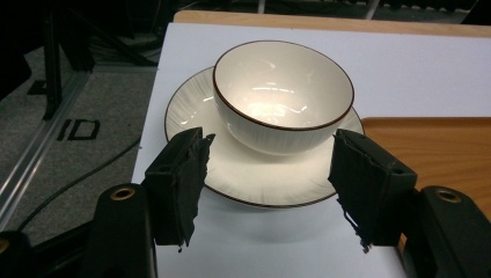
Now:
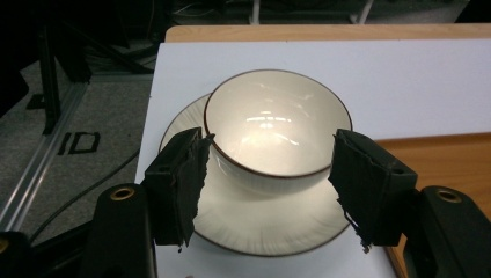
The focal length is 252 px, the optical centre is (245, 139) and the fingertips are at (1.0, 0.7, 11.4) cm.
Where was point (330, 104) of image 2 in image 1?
[335, 78]
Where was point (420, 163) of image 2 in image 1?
[418, 142]
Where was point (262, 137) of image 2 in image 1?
[266, 105]
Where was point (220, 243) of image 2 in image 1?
[224, 193]
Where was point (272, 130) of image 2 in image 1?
[277, 99]
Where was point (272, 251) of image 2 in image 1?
[272, 203]
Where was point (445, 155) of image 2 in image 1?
[442, 136]
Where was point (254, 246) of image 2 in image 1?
[255, 199]
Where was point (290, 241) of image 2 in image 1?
[289, 198]
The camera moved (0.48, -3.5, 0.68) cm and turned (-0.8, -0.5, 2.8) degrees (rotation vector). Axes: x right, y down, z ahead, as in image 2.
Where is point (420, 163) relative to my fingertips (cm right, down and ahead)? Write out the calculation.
Same point in image 1: (418, 142)
Lens distortion: small
Corrected for the turn = (418, 142) rotated by (0.8, 0.5, -2.8) degrees = (421, 130)
Disparity in y = 130 - 163 = -33 px
Pixels from centre = 130 - 139 = -9 px
Depth = (focal length · move down - pixels from centre · move ahead) / disparity = (252 · (-3.5) - (-9) · 0.68) / (-33) = (-882 - (-6.12)) / (-33) = -875.88 / (-33) = 26.5 cm
Right of the camera ≈ 18.6 cm
Down from the camera ≈ 2.6 cm
Offset = (right, down, depth) - fingertips = (18.6, 2.6, 26.5) - (1.0, 0.7, 11.4) = (17.6, 1.9, 15.1) cm
Between the fingers? no
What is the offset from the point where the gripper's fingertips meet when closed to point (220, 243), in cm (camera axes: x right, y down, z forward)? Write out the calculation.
Same point in image 1: (224, 193)
Lens distortion: small
Corrected for the turn = (224, 193) rotated by (0.8, 0.5, -2.8) degrees = (229, 190)
Disparity in y = 190 - 243 = -53 px
Pixels from centre = 190 - 139 = 51 px
Depth = (focal length · move down - pixels from centre · move ahead) / disparity = (252 · (-3.5) - 51 · 0.68) / (-53) = (-882 - 34.68) / (-53) = -916.68 / (-53) = 17.3 cm
Right of the camera = (x - centre x) · depth / focal length = (220 - 245) · 17.3 / 252 = -1.7 cm
Down from the camera = (y - centre y) · depth / focal length = (243 - 139) · 17.3 / 252 = 7.1 cm
Offset = (right, down, depth) - fingertips = (-1.7, 7.1, 17.3) - (1.0, 0.7, 11.4) = (-2.7, 6.4, 5.9) cm
Between the fingers? no
